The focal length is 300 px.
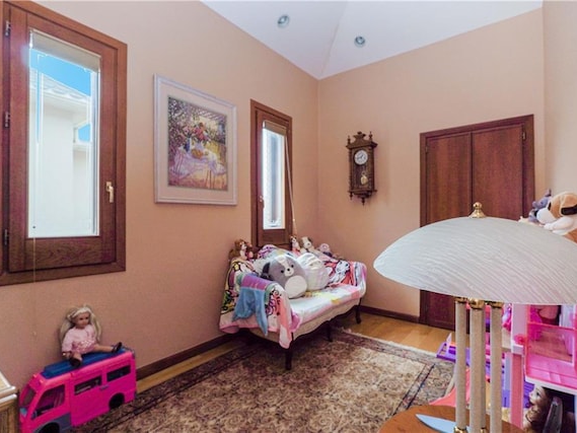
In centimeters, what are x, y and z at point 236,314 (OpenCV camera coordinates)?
(-41, 79, 237)

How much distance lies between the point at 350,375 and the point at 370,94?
3009mm

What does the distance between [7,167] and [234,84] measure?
1.86 m

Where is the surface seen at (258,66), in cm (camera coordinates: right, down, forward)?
(-31, -155, 306)

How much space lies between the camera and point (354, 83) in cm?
366

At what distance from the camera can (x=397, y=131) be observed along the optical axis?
3342 millimetres

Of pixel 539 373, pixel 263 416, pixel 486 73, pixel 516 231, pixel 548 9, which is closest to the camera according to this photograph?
pixel 516 231

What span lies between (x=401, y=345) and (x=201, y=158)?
7.78ft

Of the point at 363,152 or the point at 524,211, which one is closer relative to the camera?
the point at 524,211

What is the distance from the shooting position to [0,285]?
1.53 m

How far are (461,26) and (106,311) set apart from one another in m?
3.96

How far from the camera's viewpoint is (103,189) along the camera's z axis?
6.27 ft

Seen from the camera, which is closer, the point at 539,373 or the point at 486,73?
the point at 539,373

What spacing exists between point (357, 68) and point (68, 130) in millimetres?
3119

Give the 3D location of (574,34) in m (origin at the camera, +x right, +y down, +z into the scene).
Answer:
(1.46, -0.92, 1.50)

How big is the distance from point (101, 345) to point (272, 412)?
1.13 meters

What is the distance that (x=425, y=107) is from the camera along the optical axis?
317cm

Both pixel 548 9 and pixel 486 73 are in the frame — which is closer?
pixel 548 9

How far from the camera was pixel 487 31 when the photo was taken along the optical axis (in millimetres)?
2846

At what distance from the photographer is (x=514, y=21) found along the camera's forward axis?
2711 millimetres

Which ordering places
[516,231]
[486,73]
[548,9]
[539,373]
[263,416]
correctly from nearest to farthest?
1. [516,231]
2. [539,373]
3. [263,416]
4. [548,9]
5. [486,73]

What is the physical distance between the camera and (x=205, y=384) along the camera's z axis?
1971 mm

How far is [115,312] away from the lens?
1948 millimetres
